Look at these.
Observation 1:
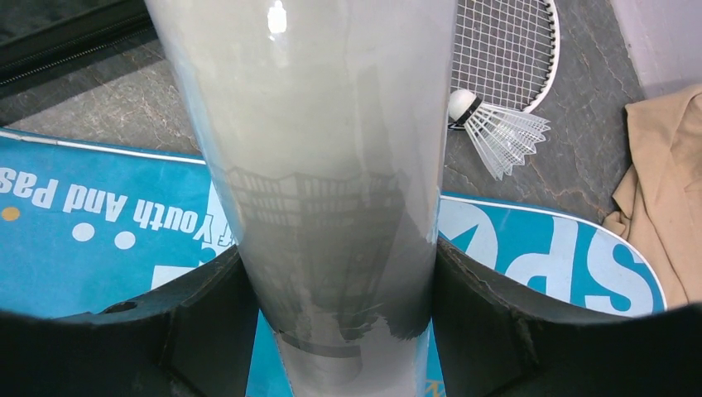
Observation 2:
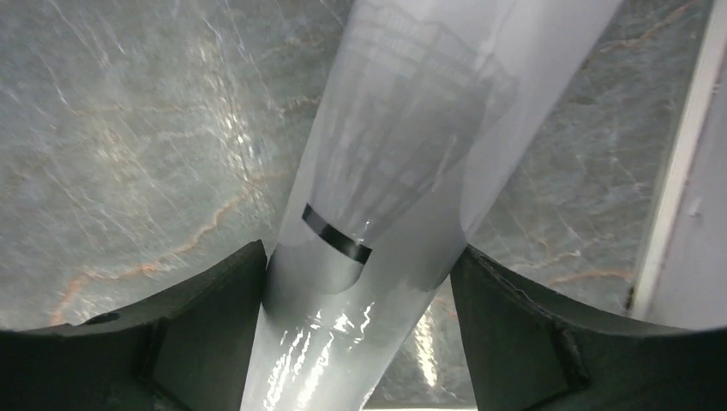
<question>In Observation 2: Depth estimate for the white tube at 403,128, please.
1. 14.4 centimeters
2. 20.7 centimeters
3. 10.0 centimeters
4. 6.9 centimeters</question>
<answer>3</answer>
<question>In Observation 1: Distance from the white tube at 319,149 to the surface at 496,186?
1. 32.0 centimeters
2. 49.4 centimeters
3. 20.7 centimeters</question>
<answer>1</answer>
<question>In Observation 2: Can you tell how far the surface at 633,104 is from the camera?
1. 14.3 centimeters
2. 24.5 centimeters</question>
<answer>1</answer>
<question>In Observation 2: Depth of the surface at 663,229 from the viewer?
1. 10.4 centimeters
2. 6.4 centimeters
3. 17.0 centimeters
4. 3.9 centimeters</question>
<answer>3</answer>
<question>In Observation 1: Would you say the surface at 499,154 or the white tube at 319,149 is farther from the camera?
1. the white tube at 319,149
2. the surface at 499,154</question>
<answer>2</answer>
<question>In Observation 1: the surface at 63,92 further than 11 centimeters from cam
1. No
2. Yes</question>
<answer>2</answer>
